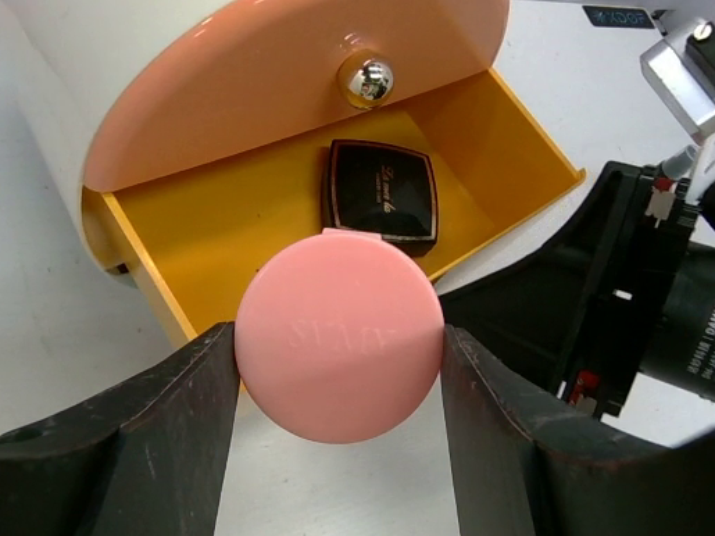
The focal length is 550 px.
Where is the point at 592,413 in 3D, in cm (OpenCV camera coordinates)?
(8.8, 5.4, 20.2)

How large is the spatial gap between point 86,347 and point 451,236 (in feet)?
0.786

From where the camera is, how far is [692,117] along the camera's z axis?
0.625 ft

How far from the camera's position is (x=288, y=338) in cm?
14.0

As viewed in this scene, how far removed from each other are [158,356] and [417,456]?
7.40 inches

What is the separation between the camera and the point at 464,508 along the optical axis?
114 millimetres

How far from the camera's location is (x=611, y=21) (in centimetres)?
67.4

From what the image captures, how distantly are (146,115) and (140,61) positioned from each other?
0.058ft

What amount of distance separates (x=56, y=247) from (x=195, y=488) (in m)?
0.312

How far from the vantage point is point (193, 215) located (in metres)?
0.291

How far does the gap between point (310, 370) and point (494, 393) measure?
0.193 feet

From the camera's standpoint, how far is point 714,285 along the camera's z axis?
0.189 m

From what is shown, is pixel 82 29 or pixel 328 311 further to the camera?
pixel 82 29

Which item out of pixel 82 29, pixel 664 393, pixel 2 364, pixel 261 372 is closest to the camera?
pixel 261 372

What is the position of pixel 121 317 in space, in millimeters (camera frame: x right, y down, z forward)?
(-155, 32, 357)

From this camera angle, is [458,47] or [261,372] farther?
[458,47]

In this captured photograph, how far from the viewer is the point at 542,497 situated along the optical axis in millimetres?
64

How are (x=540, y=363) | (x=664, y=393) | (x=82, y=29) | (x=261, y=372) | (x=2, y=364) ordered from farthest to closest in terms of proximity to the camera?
(x=664, y=393) > (x=2, y=364) > (x=540, y=363) > (x=82, y=29) > (x=261, y=372)

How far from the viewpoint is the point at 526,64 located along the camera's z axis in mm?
589

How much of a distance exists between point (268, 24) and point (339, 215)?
13.3cm

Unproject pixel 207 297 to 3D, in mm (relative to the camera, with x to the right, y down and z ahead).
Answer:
(-76, 15, 275)

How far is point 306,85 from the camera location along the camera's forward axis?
213 mm

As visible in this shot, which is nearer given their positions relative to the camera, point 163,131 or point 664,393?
point 163,131
